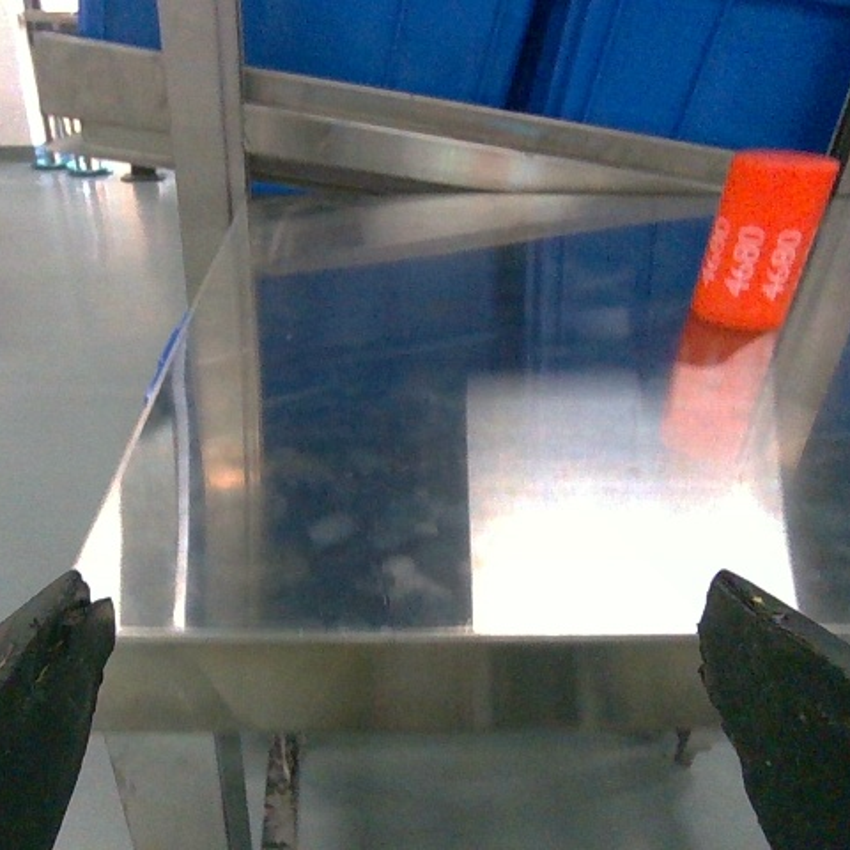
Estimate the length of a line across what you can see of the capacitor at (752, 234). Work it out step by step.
Real span ≈ 4.7 cm
Opposite edges: (715, 222), (807, 253)
Apparent span = sqrt((807 - 715)^2 + (253 - 222)^2) = 97 px
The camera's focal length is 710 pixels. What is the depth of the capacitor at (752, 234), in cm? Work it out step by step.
Depth = focal length * real span / apparent span = 710 * 4.7 / 97 = 34.4 cm
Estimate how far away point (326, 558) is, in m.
0.22
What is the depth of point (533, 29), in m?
0.75
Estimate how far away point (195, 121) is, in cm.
62.3
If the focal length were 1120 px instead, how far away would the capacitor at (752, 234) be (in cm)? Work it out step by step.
Depth = focal length * real span / apparent span = 1120 * 4.7 / 97 = 54.3 cm
